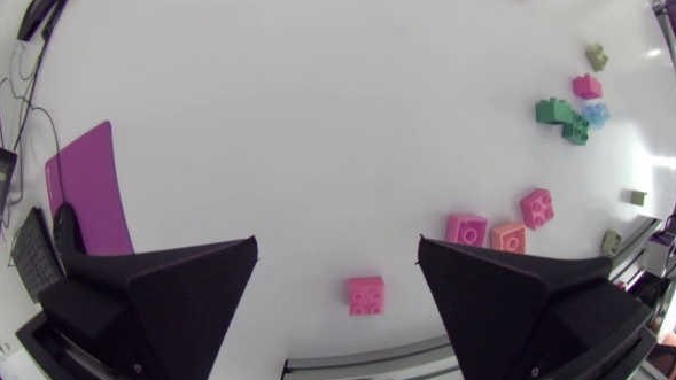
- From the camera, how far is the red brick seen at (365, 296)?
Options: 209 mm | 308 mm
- 209 mm
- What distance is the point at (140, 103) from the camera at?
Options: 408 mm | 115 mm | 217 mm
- 217 mm
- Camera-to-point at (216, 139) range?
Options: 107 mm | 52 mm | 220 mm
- 220 mm
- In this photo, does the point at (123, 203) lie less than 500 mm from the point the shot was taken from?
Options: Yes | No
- Yes
